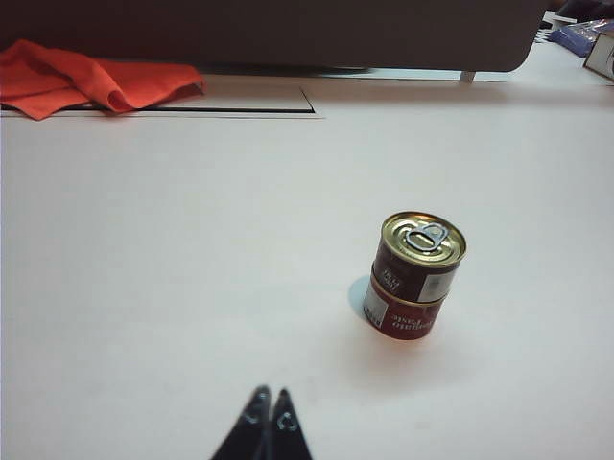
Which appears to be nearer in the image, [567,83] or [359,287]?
[359,287]

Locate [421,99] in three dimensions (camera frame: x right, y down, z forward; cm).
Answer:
(17.1, -21.2, 70.0)

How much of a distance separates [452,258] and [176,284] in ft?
0.653

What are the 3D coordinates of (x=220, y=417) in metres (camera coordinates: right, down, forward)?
(-0.054, 0.107, 0.250)

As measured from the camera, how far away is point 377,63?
0.722 meters

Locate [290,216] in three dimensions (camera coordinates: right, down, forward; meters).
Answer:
(-0.024, -0.014, 0.412)

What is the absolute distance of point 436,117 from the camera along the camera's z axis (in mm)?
648

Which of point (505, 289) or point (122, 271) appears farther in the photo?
point (505, 289)

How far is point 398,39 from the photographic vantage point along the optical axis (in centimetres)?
70.3

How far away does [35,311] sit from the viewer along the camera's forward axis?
0.293 m

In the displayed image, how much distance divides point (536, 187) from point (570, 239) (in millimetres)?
97

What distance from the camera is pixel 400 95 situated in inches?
27.76

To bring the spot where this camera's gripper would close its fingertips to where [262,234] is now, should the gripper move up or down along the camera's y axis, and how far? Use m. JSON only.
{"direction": "up", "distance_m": 0.035}

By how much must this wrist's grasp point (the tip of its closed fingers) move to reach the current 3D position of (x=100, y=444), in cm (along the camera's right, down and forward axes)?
(-10.4, 7.5, 13.6)

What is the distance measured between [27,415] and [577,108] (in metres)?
0.847

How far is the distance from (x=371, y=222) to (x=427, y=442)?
211 mm

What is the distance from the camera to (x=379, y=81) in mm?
746

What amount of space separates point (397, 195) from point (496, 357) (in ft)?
0.676

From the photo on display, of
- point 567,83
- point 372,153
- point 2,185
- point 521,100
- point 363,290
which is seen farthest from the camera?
point 567,83

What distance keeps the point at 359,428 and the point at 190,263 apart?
179mm

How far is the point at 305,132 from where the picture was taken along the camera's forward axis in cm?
55.9

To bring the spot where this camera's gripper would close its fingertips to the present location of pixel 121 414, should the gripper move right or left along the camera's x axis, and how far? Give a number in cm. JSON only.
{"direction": "left", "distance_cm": 9.9}

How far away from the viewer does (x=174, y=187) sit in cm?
42.8

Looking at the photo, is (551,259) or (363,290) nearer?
(363,290)

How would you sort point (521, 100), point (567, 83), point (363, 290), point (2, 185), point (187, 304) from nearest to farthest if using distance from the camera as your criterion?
point (187, 304), point (363, 290), point (2, 185), point (521, 100), point (567, 83)

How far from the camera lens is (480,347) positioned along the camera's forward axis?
0.312m

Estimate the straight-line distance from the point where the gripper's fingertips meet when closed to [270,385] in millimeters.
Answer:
185
